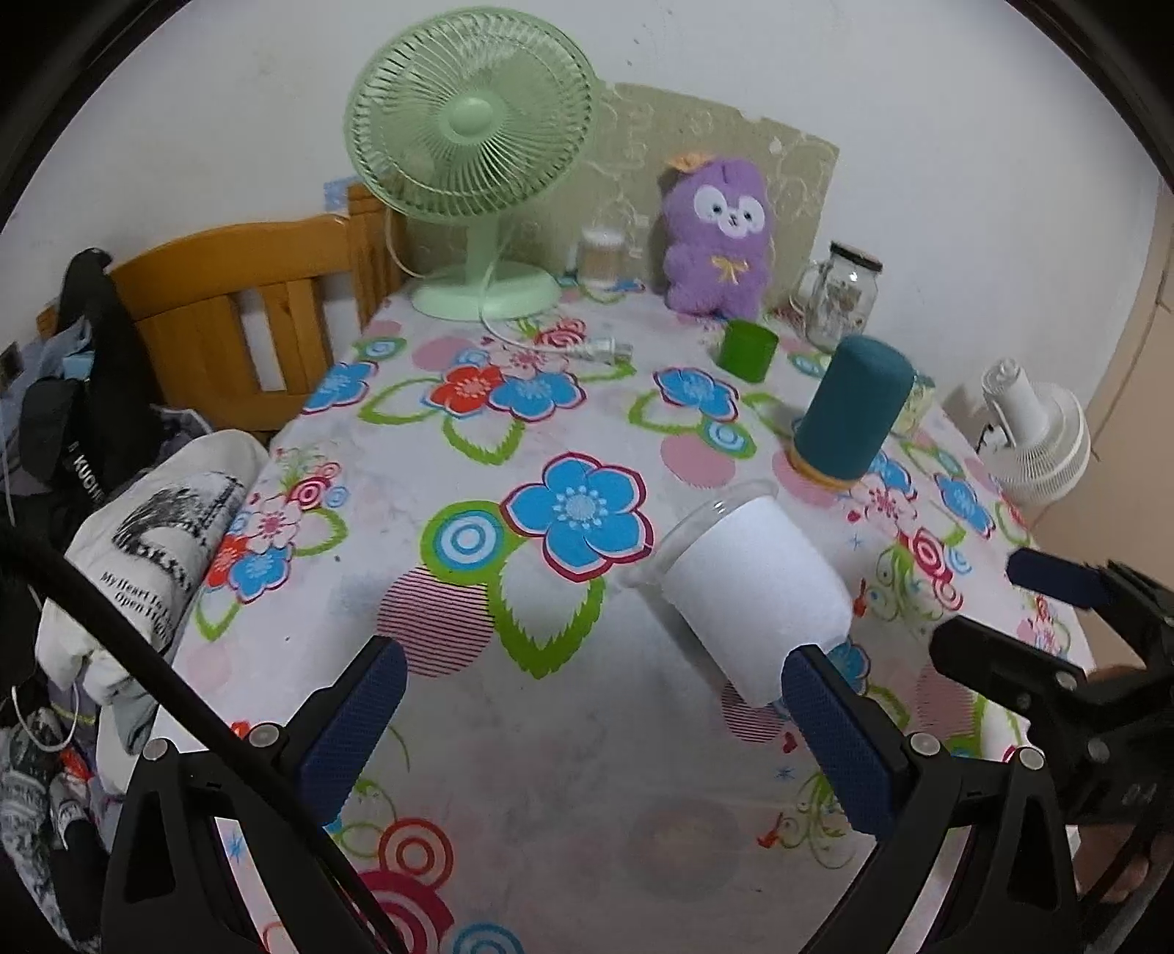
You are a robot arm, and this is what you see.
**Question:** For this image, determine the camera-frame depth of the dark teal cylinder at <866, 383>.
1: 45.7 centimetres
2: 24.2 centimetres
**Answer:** 2

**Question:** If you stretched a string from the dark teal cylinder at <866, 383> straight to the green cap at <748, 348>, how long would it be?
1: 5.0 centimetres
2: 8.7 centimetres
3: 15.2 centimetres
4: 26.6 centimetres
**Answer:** 3

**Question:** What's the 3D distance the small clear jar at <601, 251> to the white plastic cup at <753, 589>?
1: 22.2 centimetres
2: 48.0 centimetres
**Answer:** 2

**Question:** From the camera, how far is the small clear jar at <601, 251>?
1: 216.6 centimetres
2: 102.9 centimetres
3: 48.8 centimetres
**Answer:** 3

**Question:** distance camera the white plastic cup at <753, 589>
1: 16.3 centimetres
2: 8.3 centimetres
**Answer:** 1

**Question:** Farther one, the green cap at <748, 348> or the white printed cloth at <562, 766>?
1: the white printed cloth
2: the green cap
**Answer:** 2

